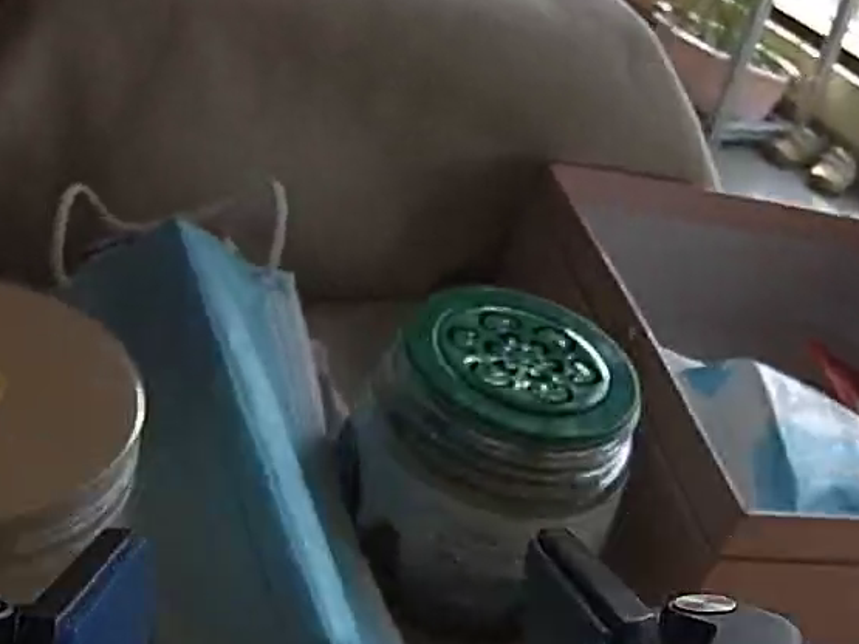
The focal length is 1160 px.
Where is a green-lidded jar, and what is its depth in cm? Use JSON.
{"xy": [497, 421], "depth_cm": 26.4}
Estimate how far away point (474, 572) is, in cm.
27.4
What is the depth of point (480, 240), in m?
0.439
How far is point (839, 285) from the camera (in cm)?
46.7
